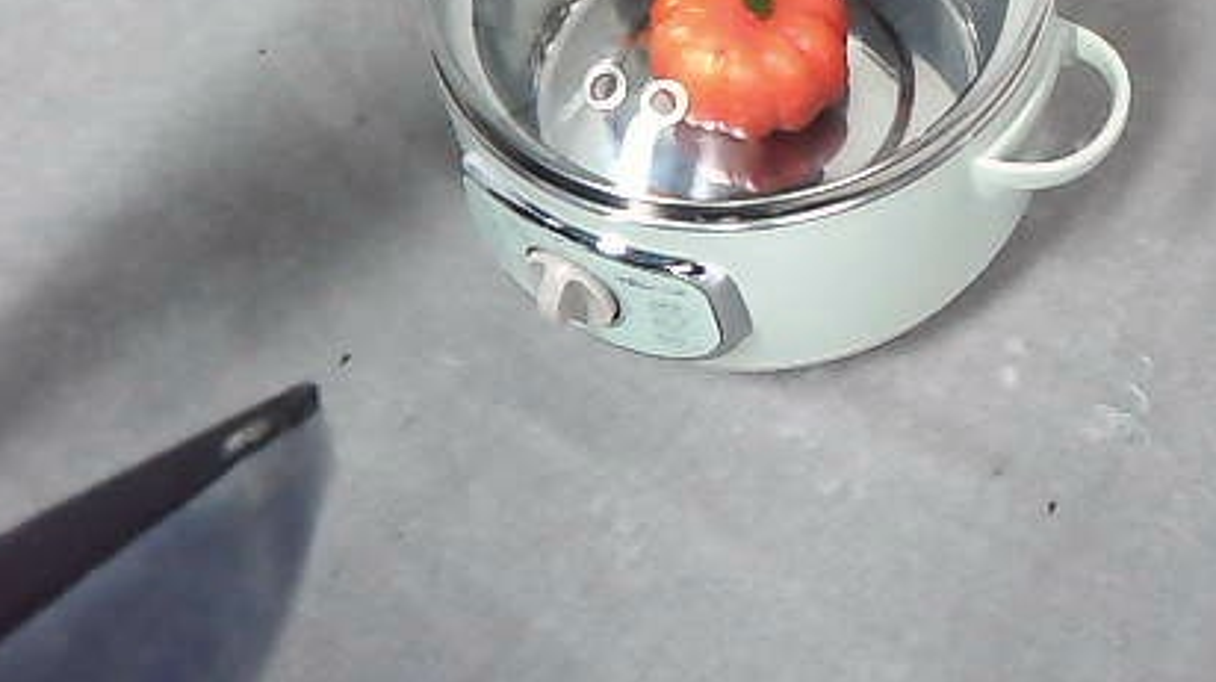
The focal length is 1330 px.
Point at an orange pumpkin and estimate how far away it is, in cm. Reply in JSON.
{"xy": [748, 33], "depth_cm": 51.0}
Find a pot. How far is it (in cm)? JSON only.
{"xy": [674, 240], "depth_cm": 44.6}
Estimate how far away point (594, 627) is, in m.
0.50
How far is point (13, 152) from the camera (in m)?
0.63
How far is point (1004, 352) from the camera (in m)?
0.55
